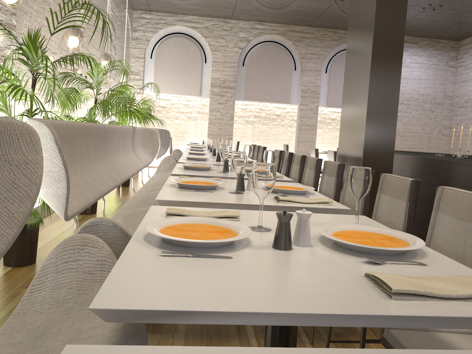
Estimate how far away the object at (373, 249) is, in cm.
129.0
